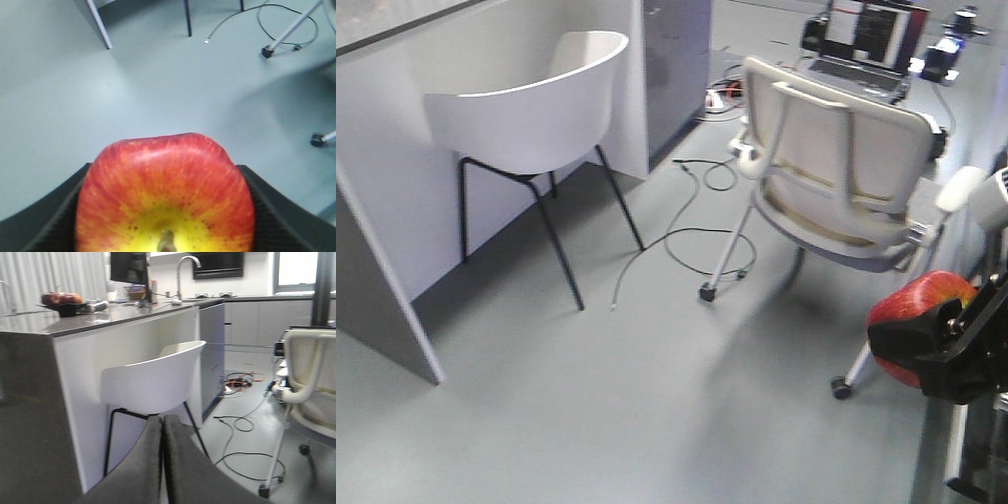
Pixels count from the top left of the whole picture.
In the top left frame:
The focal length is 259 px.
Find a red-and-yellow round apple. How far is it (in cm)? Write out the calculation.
Pixel: (164, 199)
Edge pixels: (80, 192), (249, 192)
Size in pixels = 249 - 80 = 169 px
Physical size ≈ 6.1 cm
Depth = focal length * physical size / size in pixels = 259 * 6.1 / 169 = 9.3 cm
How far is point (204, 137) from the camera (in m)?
0.107
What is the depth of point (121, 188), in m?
0.089
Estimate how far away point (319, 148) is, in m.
1.135
